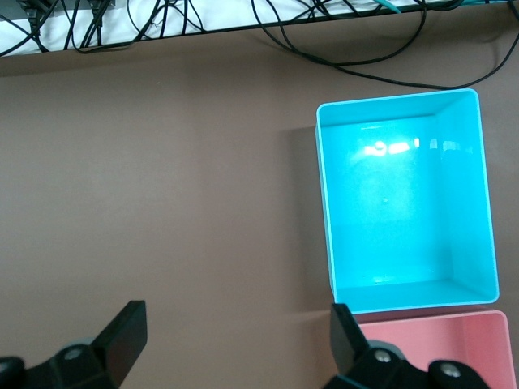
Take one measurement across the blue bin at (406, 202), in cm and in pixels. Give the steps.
Physical size ≈ 31.9 cm
Edge pixels: (395, 96), (416, 307)
Size in pixels = √((416 - 395)² + (307 - 96)²) = 212 px
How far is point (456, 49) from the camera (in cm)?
56.6
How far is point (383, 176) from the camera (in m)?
0.569
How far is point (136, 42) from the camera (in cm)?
59.9
